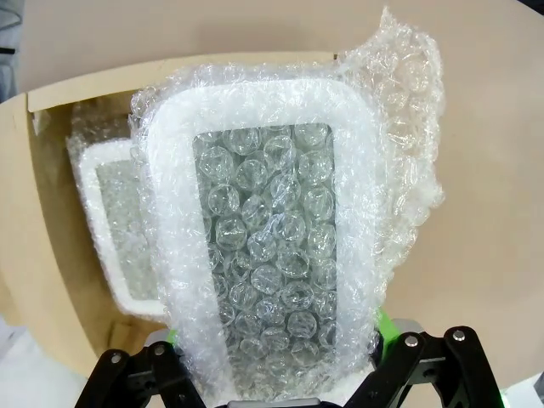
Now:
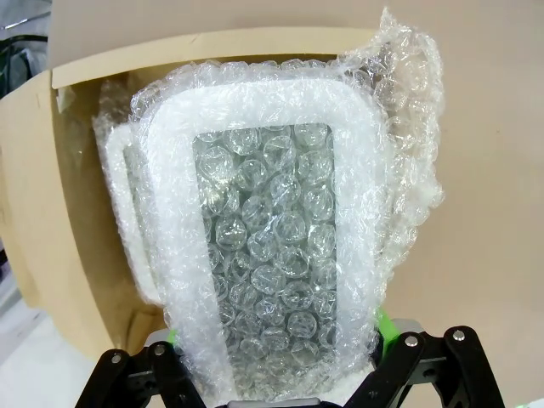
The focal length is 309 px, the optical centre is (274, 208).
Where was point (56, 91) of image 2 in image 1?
[32, 114]
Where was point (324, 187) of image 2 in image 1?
moved
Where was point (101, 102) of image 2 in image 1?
[73, 123]
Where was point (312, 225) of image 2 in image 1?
moved
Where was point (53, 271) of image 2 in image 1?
[34, 287]
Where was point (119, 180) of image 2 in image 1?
[93, 197]
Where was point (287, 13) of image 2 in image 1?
[247, 32]
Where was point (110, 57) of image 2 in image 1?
[83, 82]
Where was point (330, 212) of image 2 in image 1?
moved
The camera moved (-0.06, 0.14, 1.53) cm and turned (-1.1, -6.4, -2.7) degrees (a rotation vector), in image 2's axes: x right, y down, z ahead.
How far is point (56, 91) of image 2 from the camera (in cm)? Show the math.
In image 1: (32, 114)
Lens distortion: too large to triangulate
Estimated depth ≈ 14.0 cm
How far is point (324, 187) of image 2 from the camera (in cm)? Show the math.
In image 1: it moved, so can't triangulate
Estimated depth ≈ 8.5 cm
